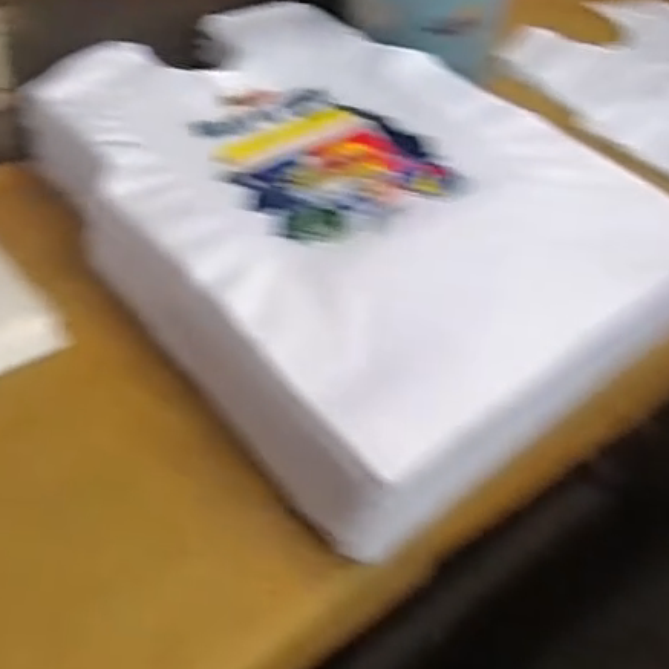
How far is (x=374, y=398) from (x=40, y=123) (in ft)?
2.003

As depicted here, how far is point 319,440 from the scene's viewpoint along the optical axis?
78.8 cm

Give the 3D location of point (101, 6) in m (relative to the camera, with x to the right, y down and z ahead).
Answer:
(-0.340, -0.478, 1.183)

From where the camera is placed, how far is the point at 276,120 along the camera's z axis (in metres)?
1.118

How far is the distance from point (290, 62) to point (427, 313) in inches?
19.30

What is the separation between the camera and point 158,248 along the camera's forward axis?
915mm

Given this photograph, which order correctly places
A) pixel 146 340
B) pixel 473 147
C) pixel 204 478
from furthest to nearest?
pixel 473 147 > pixel 146 340 > pixel 204 478

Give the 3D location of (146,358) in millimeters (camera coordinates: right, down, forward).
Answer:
(-204, 22, 939)

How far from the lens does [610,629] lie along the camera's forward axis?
1.624 meters

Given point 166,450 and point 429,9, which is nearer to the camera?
point 166,450

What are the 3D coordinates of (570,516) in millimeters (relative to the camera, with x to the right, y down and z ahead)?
(398, 296, 1630)

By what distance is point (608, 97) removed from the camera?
1.477m

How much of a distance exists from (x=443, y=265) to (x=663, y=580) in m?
0.923

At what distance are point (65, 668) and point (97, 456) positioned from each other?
17.7cm

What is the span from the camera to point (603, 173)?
1046 mm

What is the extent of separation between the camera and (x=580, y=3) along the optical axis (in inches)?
66.06

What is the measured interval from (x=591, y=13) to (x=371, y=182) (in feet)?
2.955

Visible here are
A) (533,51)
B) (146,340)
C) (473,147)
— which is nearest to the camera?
(146,340)

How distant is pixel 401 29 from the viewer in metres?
1.226

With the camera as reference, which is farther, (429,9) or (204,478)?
(429,9)

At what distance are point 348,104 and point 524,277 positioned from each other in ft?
1.265

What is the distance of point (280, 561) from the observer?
31.77 inches
